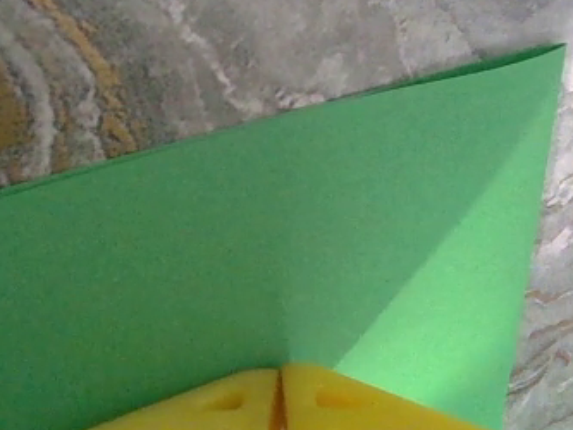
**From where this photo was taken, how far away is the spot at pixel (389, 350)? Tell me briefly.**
Measured from the camera, the spot at pixel (389, 350) is 10.4 cm away.

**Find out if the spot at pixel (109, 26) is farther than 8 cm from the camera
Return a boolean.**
false

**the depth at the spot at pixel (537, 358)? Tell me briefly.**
The range from the camera to the spot at pixel (537, 358) is 14.1 cm.

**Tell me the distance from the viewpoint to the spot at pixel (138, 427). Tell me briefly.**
From the lens, the spot at pixel (138, 427) is about 7.4 cm away.

